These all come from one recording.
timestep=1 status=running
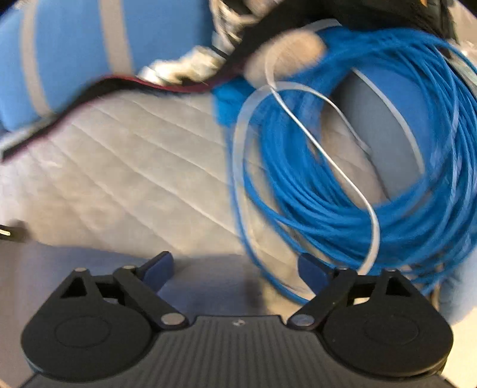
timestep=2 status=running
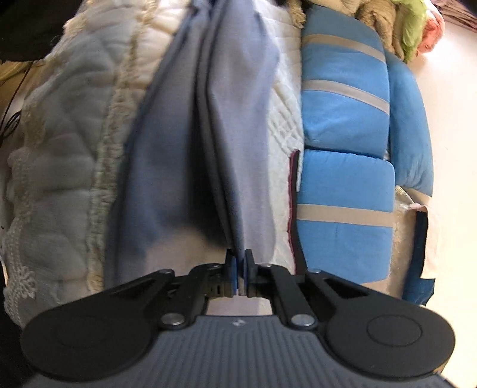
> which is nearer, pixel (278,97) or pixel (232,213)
pixel (232,213)
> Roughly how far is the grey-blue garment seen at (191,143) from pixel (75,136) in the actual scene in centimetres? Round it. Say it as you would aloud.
eight centimetres
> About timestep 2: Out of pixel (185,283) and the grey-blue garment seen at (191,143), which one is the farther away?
the grey-blue garment seen at (191,143)
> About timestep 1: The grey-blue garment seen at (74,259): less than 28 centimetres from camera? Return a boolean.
true
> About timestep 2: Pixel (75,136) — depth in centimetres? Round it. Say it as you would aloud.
ten centimetres
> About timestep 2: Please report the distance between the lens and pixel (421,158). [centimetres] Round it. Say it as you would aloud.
sixty-two centimetres
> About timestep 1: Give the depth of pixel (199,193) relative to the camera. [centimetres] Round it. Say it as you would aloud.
twenty-five centimetres
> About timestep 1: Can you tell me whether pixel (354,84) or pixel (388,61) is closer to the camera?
pixel (388,61)
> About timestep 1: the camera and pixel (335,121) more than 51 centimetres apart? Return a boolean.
false
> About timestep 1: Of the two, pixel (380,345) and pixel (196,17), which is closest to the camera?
pixel (380,345)
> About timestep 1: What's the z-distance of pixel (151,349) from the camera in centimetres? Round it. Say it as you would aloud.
four centimetres
